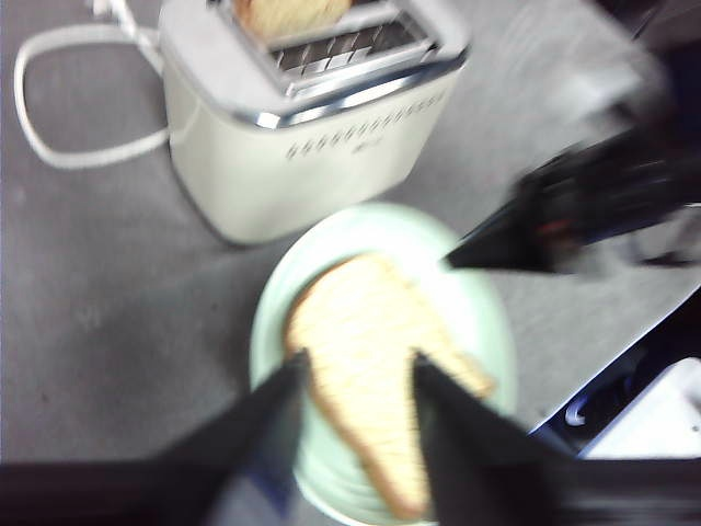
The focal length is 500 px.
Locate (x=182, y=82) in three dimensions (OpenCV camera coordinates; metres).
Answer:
(-0.130, -0.134, 0.370)

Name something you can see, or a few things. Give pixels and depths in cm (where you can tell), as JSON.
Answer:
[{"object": "plate", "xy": [460, 318], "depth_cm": 47.3}, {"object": "toaster", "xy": [297, 144], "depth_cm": 37.3}, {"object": "bread", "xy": [367, 351]}]

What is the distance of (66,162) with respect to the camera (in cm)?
49.2

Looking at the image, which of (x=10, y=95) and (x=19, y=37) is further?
(x=19, y=37)

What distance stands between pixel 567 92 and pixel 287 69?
54.0cm

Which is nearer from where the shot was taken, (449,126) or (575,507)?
(575,507)

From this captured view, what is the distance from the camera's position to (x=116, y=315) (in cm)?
43.3

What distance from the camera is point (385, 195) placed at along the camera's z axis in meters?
0.57

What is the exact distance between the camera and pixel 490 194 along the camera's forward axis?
60.9 cm

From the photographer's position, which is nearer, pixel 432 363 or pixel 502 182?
pixel 432 363

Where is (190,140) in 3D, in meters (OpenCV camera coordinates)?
(-0.140, -0.102, 0.416)

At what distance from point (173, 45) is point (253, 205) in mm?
133

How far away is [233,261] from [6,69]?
33.2cm

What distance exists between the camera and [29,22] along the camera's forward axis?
57.1 cm

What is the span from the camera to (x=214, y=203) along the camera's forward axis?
0.44 m

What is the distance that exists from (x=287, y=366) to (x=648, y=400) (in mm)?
522

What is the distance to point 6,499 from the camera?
52mm

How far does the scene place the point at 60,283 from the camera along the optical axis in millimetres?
435
